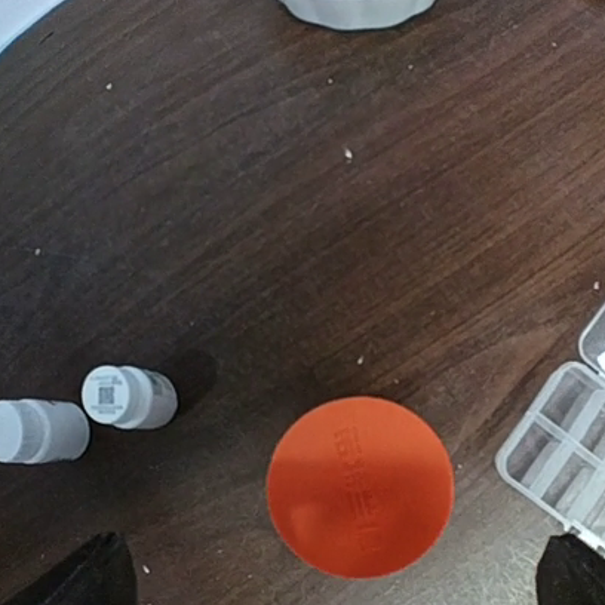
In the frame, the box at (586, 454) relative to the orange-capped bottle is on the right.
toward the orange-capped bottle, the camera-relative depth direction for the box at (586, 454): closer
